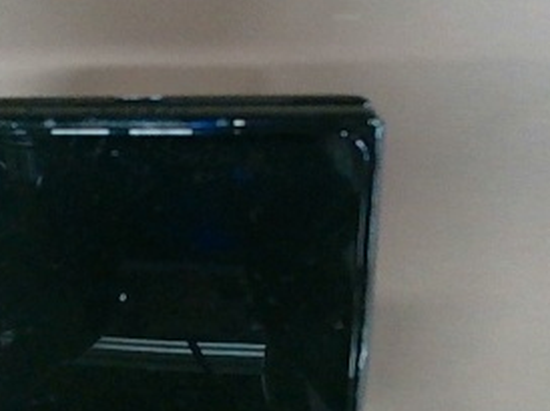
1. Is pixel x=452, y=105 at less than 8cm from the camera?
no
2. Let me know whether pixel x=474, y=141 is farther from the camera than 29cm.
no
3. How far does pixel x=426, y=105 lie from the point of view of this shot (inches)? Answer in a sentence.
The depth of pixel x=426, y=105 is 6.9in.
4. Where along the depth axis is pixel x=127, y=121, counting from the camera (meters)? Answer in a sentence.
Along the camera's viewing axis, pixel x=127, y=121 is 0.114m out.
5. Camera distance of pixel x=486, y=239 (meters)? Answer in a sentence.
The estimated depth of pixel x=486, y=239 from the camera is 0.189m.
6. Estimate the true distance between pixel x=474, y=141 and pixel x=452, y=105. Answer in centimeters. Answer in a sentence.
The vector from pixel x=474, y=141 to pixel x=452, y=105 has a length of 1.0cm.
